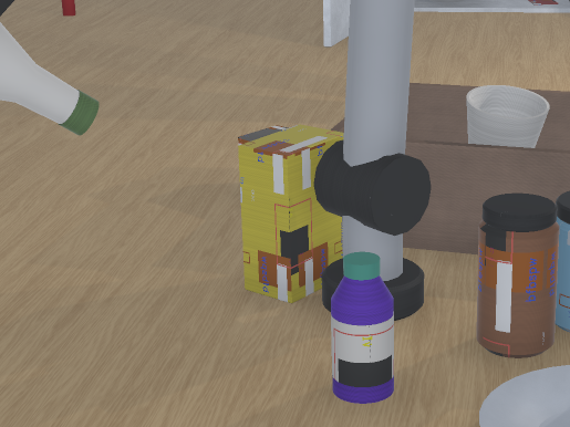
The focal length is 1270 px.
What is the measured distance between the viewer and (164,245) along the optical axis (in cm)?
141.3

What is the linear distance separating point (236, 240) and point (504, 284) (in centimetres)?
41.2

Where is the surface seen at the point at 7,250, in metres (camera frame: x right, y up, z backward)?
(-0.308, -0.041, -1.413)

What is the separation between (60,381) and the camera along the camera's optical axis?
1.103 m

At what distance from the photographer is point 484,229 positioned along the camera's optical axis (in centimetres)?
109.4

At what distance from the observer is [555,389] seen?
40.50 inches

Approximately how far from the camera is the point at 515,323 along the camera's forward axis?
1097 millimetres

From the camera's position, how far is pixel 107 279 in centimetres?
132.3

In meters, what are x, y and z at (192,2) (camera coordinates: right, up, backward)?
(-0.211, 0.478, -2.888)

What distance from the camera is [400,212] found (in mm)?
1172

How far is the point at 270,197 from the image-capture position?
1.224 metres

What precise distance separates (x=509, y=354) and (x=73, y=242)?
1.800 feet
